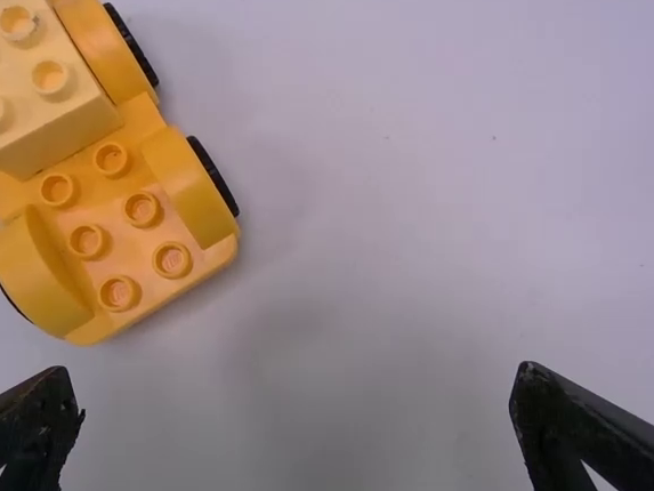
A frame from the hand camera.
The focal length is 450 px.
<question>fingertips—the pale yellow block at <22, 78> distance? Roughly is fine.</question>
<answer>About 10 cm.</answer>
